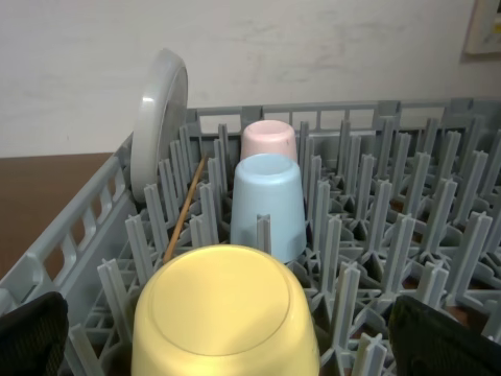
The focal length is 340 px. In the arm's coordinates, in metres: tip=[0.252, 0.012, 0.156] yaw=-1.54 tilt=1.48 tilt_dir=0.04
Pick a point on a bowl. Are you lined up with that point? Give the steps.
Bowl: pixel (224, 307)
Going straight down, the gripper lands: below the image
Offset right in the image ≈ -0.006 m
Offset up in the image ≈ 0.062 m
Image right, in the arm's axes = (cos(yaw), sin(yaw)) = (cos(-1.54), sin(-1.54)) = (0.031, -1.000)
Image up, in the arm's axes = (-sin(yaw), cos(yaw)) = (1.000, 0.031)
Move = offset right × image right + offset up × image up = -0.006 × (0.031, -1.000) + 0.062 × (1.000, 0.031) = (0.062, 0.008) m
New position = tip + move = (0.252, 0.012) + (0.062, 0.008) = (0.314, 0.020) m
Length of the move = √(0.062² + 0.008²) = 0.063 m
Lined up (within 0.02 m)? 0.063 ≥ 0.02, so no
